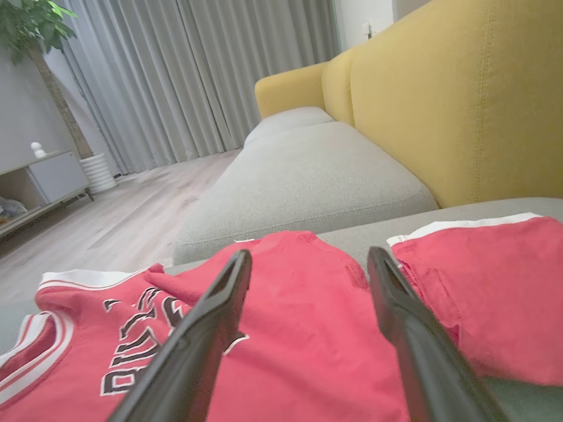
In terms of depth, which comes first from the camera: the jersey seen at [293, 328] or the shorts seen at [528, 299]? It looks like the shorts is nearer.
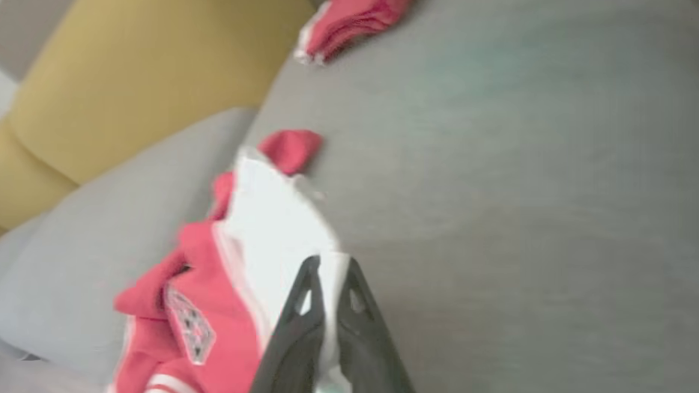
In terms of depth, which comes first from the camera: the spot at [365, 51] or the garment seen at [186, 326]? It looks like the garment seen at [186, 326] is nearer.
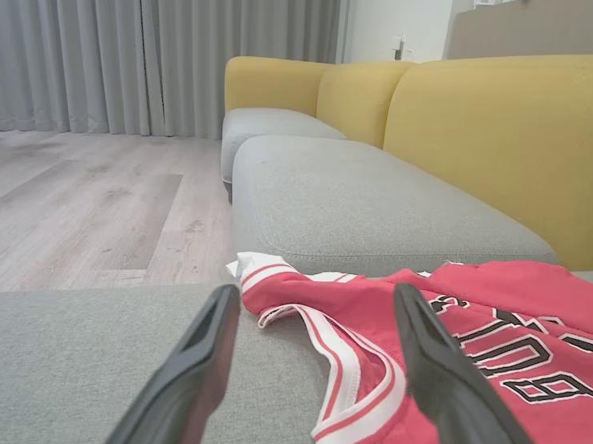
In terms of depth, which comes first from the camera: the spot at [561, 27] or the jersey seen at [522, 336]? It looks like the jersey seen at [522, 336] is nearer.
